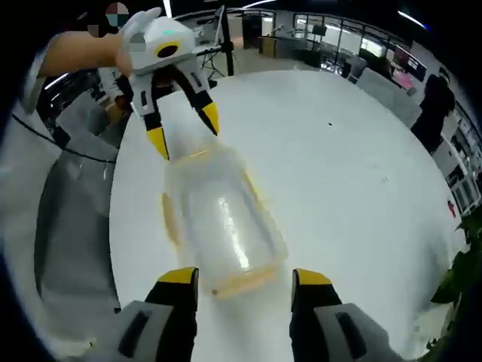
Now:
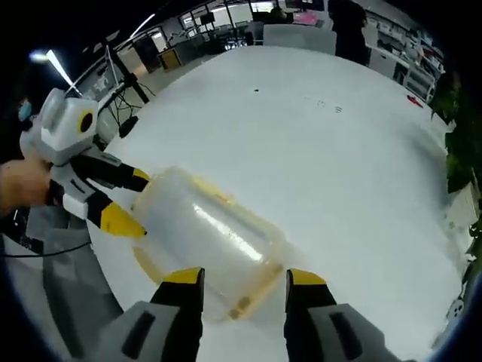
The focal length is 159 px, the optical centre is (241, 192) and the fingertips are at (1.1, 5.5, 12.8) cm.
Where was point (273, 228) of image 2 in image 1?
[284, 245]
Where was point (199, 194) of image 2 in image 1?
[241, 182]
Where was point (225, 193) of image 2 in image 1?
[263, 196]
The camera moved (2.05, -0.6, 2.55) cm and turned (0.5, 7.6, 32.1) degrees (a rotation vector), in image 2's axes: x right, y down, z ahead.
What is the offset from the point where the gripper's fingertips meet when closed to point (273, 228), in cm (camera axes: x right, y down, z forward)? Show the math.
In image 1: (284, 245)
Lens distortion: small
With the camera's turn undone = (284, 245) rotated by (-0.5, -7.6, -32.1) degrees = (284, 220)
Disparity in x = 284 - 273 = 11 px
Pixels from centre = 284 - 241 = 43 px
Depth = (focal length · move right - pixels from centre · move ahead) / disparity = (159 · 2.05 - 43 · 2.55) / 11 = (325.95 - 109.65) / 11 = 216.3 / 11 = 19.7 cm
Right of the camera ≈ 4.1 cm
Down from the camera ≈ 4.5 cm
From the fingertips = (right, down, depth) - fingertips = (4.1, 4.5, 19.7) - (1.1, 5.5, 12.8) = (3.0, -1.0, 6.9) cm
Would the fingertips close on that exact spot? no
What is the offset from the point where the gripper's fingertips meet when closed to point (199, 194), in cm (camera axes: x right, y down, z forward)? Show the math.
In image 1: (241, 182)
Lens distortion: too large to triangulate
Depth ≈ 25.0 cm
Right of the camera ≈ -6.9 cm
Down from the camera ≈ 0.2 cm
From the fingertips = (right, down, depth) - fingertips = (-6.9, 0.2, 25.0) - (1.1, 5.5, 12.8) = (-8.0, -5.3, 12.2) cm
Would the fingertips close on that exact spot? no
